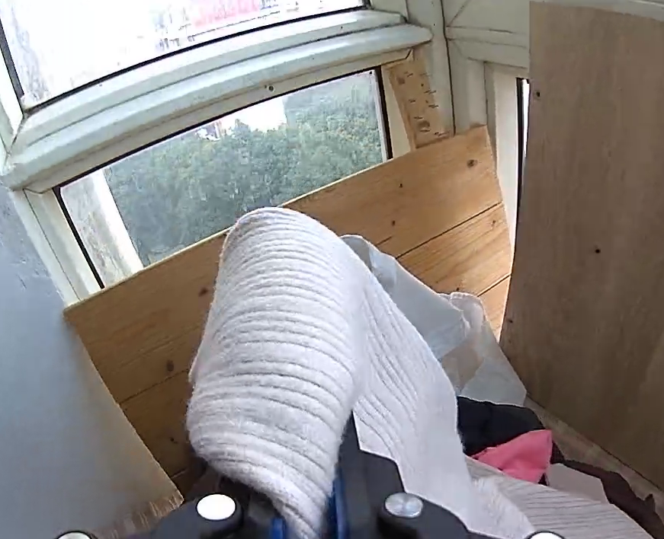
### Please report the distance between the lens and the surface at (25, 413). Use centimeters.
32.5

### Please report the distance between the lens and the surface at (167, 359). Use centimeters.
36.5

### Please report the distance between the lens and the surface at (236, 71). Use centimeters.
35.0

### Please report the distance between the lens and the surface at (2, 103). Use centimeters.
27.4

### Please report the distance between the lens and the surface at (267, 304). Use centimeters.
11.0

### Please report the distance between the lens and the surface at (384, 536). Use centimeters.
7.5

